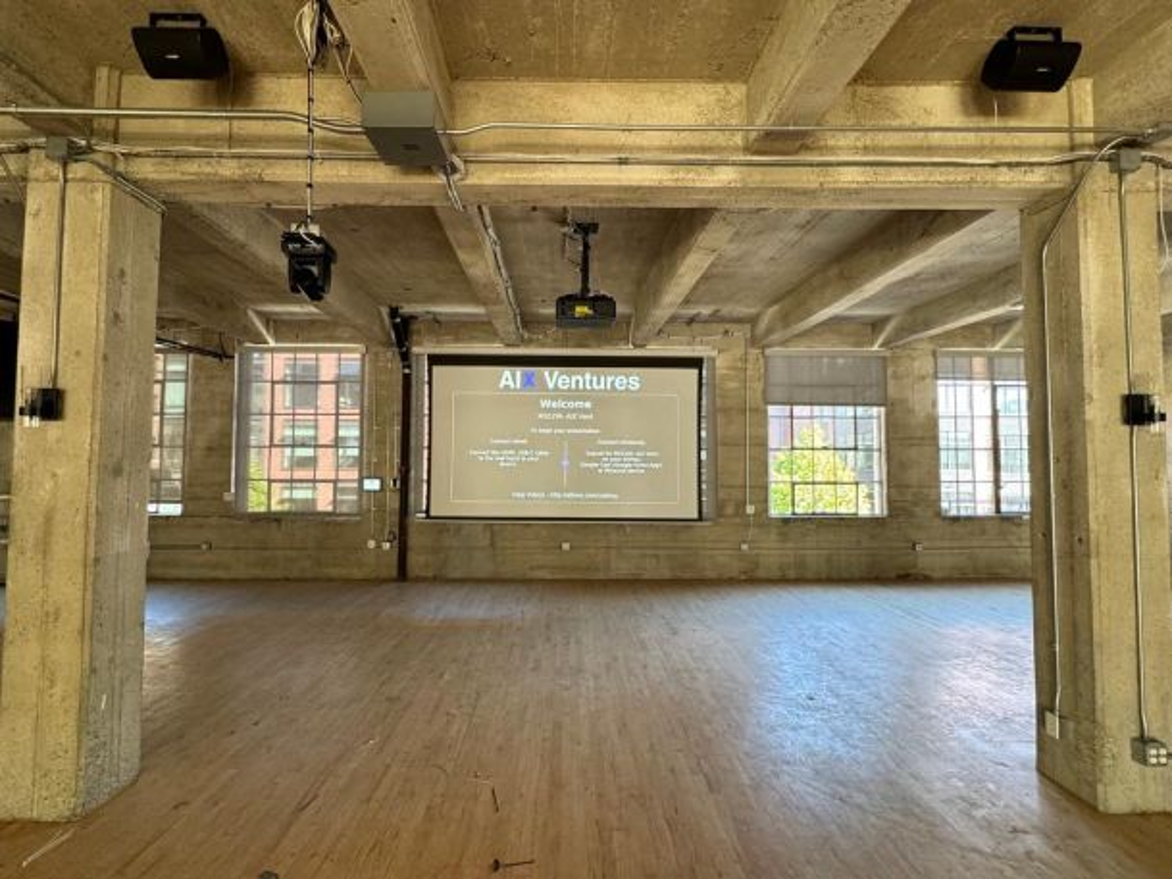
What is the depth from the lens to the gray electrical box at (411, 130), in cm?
225.0
